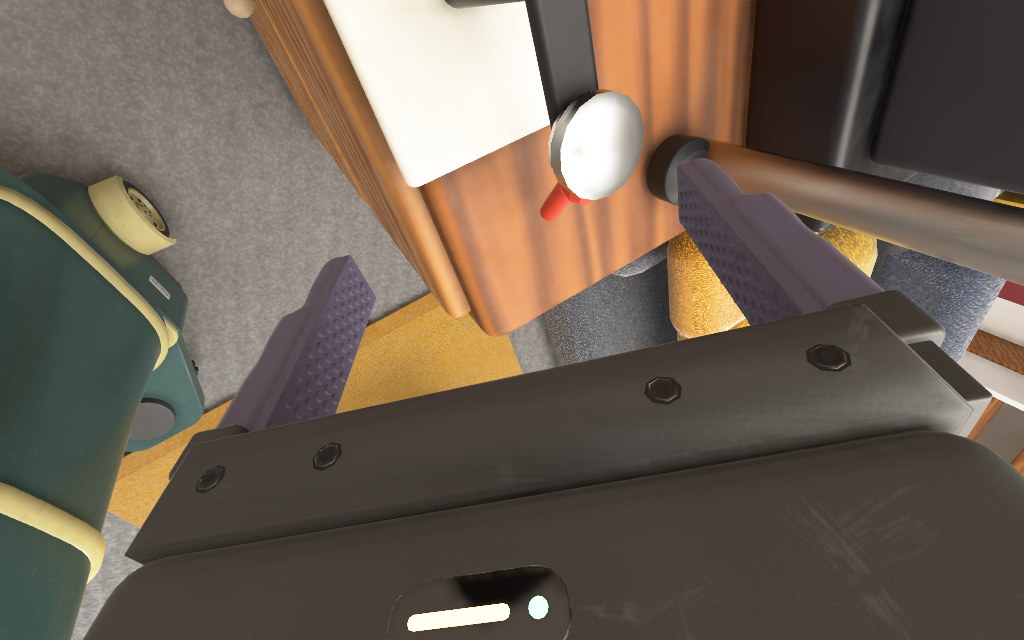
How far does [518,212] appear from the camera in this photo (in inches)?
11.60

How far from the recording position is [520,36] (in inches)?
9.02

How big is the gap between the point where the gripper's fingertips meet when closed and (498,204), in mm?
143

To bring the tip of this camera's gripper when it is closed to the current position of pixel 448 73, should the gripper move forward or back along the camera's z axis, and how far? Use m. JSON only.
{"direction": "forward", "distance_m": 0.072}

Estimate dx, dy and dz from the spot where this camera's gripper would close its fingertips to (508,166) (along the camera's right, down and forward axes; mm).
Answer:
(-2, -68, 125)

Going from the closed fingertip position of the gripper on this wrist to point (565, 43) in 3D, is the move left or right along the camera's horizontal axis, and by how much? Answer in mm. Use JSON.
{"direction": "right", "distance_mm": 19}

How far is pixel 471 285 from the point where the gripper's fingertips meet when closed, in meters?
0.16

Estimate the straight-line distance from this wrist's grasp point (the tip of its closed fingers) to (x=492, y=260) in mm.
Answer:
155

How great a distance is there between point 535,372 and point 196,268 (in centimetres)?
123.0

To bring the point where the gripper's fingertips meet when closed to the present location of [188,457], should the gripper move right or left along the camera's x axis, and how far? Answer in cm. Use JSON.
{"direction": "left", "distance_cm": 5.6}

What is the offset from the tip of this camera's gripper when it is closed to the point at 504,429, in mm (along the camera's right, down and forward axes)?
(-1, 44, -89)

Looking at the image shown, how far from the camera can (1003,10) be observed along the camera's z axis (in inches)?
8.60

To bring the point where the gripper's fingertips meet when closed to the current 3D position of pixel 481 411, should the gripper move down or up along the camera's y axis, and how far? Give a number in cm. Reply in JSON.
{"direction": "down", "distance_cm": 4.2}

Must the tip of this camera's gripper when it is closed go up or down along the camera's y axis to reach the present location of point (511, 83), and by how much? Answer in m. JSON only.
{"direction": "up", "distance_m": 0.100}

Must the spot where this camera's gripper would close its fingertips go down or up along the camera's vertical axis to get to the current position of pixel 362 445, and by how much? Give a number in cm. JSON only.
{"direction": "down", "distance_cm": 4.7}

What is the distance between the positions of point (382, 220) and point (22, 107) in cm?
86.4

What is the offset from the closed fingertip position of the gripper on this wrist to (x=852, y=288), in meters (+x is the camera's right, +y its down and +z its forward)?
(0.061, 0.023, -0.071)

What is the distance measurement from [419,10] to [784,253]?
19.8 cm

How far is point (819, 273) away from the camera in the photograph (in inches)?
3.30

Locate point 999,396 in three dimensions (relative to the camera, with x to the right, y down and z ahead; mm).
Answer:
(1903, 299, 1714)
